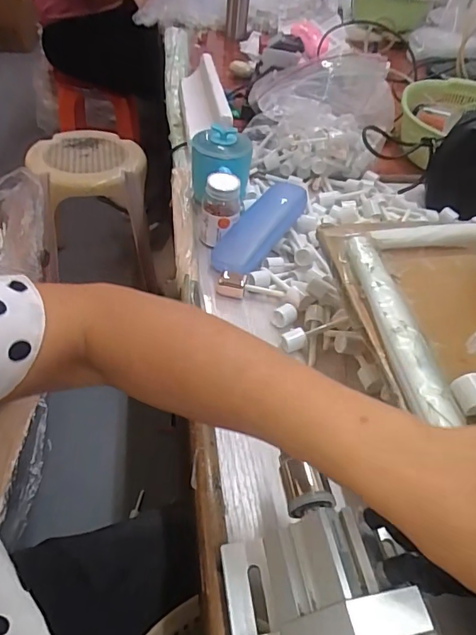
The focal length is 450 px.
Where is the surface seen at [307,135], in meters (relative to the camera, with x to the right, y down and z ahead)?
(0.102, -0.267, 0.671)

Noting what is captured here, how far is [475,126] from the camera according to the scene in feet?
1.982

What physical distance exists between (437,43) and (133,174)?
0.954 metres

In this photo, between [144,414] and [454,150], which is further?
[144,414]

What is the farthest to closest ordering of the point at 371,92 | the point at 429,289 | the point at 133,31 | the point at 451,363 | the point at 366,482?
the point at 133,31 > the point at 371,92 > the point at 429,289 > the point at 451,363 > the point at 366,482

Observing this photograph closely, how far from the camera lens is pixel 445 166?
2.163ft

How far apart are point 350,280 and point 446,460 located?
21.0cm

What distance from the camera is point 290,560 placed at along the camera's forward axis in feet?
0.837

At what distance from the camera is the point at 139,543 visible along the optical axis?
16.95 inches

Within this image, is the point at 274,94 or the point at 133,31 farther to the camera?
the point at 133,31

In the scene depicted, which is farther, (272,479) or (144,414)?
(144,414)

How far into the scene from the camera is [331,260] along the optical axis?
1.350 feet

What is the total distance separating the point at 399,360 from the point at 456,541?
14.3 centimetres

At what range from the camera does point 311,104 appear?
0.652 metres

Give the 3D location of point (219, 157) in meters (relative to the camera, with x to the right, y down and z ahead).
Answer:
(-0.023, -0.200, 0.569)

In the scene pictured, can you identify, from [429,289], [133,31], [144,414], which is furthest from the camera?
[133,31]

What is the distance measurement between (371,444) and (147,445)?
41.96 inches

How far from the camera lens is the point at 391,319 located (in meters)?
0.339

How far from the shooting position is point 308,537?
250 millimetres

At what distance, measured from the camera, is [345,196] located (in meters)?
0.632

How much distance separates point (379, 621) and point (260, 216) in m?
0.430

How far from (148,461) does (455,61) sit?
1.310m

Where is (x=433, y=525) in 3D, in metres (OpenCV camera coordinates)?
(0.084, 0.089, 0.193)
